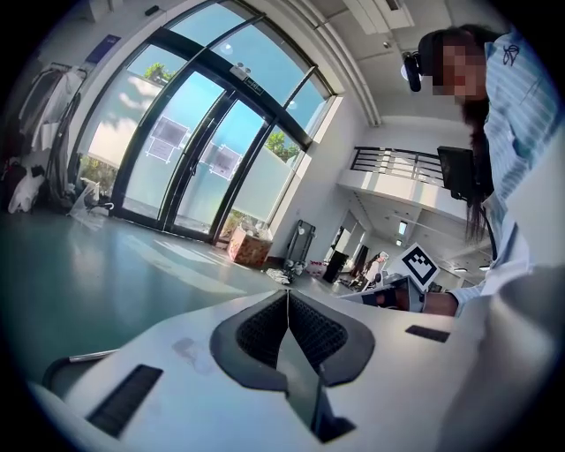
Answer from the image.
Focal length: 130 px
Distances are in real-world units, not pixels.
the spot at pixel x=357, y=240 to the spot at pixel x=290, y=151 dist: 5.61 meters.
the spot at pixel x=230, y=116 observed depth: 1.58 meters.
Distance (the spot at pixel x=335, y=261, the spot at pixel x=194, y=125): 4.59 meters.
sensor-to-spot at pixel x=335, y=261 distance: 3.99 meters.
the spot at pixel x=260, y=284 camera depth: 1.71 meters.
